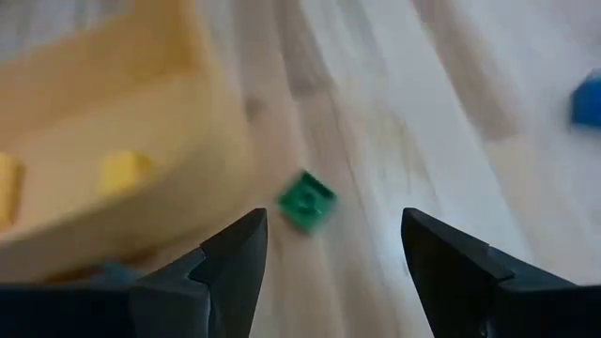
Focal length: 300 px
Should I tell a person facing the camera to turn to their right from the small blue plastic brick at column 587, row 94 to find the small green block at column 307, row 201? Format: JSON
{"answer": "yes"}
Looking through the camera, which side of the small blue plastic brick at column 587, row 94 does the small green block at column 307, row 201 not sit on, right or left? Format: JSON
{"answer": "right"}
